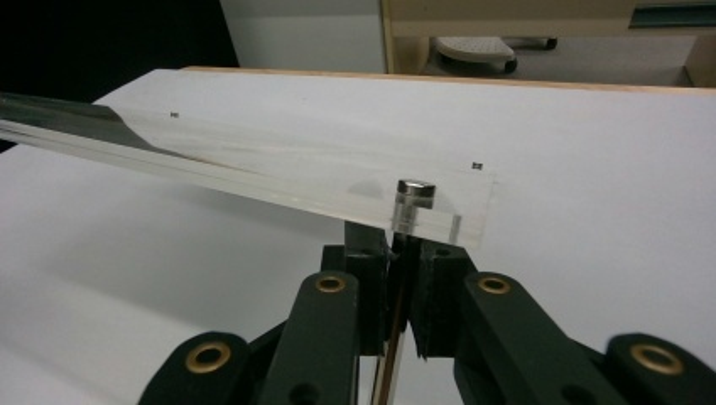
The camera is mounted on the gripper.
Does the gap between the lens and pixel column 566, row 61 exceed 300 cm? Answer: No.
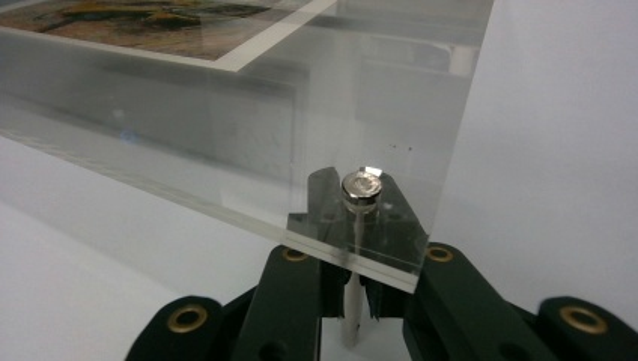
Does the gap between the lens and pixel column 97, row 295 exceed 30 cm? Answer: No.
